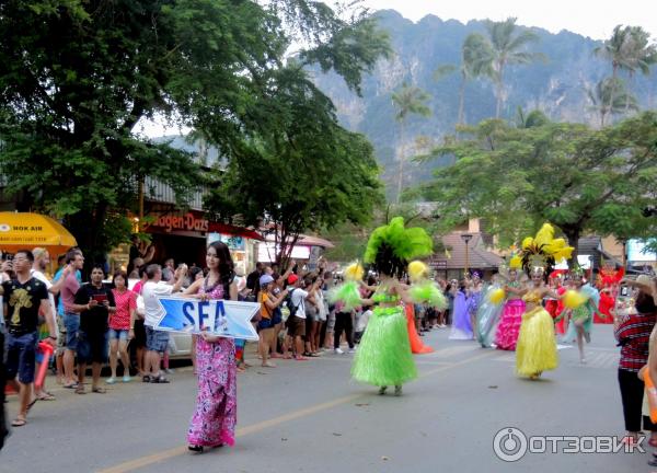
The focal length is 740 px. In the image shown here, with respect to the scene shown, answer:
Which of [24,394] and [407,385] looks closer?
[24,394]

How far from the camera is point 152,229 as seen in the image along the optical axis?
80.7ft

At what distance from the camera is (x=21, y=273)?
313 inches

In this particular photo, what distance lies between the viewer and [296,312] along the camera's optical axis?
595 inches

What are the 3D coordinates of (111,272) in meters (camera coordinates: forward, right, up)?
(23.20, -6.78, -1.11)

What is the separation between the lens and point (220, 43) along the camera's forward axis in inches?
613

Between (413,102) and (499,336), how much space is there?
50357 mm

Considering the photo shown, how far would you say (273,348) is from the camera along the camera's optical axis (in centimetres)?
1528

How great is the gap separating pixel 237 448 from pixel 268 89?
1332 centimetres

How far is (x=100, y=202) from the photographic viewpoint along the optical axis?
15812 millimetres

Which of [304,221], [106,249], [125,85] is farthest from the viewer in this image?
[304,221]

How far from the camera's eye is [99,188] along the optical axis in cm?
1478

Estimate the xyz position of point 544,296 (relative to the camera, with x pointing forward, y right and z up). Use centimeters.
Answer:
(1276, 371, -102)

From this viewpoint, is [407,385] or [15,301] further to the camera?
[407,385]

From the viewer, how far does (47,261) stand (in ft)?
34.1

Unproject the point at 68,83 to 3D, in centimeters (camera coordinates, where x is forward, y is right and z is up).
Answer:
(1510, -528, 310)

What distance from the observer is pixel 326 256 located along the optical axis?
46906mm

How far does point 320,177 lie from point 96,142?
659 centimetres

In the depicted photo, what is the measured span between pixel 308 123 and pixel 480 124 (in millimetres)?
23164

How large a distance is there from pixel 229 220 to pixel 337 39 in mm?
6925

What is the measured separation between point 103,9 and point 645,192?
27388mm

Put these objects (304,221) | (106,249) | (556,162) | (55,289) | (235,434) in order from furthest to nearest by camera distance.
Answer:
(556,162) > (304,221) > (106,249) > (55,289) > (235,434)

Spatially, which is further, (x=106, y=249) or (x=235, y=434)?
(x=106, y=249)
